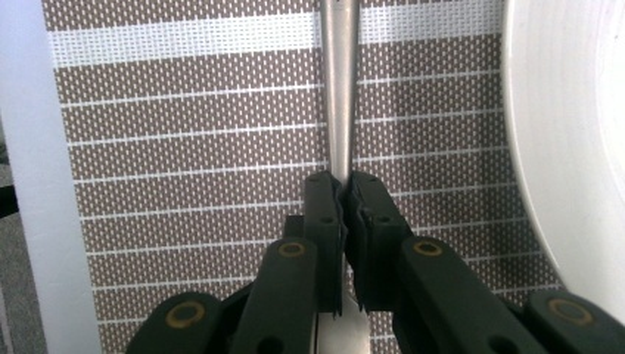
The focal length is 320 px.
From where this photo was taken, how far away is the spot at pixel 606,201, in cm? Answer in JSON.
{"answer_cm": 9.0}
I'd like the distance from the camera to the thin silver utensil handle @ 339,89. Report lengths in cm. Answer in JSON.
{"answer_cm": 9.0}
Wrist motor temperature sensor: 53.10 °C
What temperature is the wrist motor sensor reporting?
53.10 °C
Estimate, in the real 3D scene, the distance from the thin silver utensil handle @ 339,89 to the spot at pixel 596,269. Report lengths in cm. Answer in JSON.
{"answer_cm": 8.2}
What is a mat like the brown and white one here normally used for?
It protects the table and marks a place setting during a meal.
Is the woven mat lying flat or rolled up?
Lying flat
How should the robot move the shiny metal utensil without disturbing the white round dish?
Keep a steady grip on it and lift it straight up, away from the dish, before moving sideways.
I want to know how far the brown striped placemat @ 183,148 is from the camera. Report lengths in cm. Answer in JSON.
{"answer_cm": 10.7}
